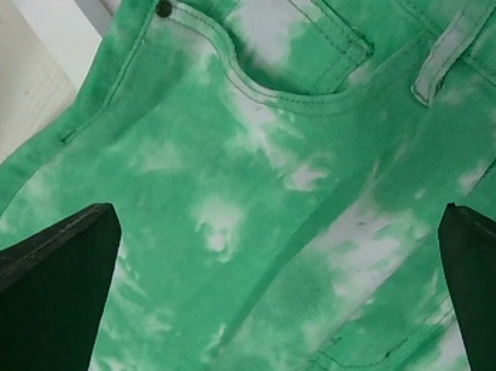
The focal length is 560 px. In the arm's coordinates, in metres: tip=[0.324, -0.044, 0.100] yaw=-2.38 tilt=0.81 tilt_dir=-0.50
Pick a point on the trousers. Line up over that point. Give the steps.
Trousers: pixel (385, 20)
Spot straight below the gripper: (341, 172)
Error right in the picture: about 0.017 m
Error up in the picture: about 0.060 m
Picture right, in the arm's axes = (cos(yaw), sin(yaw)) = (cos(-2.38), sin(-2.38)) = (-0.724, -0.690)
Picture up, in the arm's axes = (-sin(yaw), cos(yaw)) = (0.690, -0.724)
Move = error right * picture right + error up * picture up = 0.017 * (-0.724, -0.690) + 0.060 * (0.690, -0.724) = (0.029, -0.055) m
New position = tip + move = (0.324, -0.044) + (0.029, -0.055) = (0.353, -0.099) m
Distance to move = sqrt(0.029^2 + (-0.055)^2) = 0.062 m
Already lined up (within 0.02 m)? 0.062 >= 0.02, so no
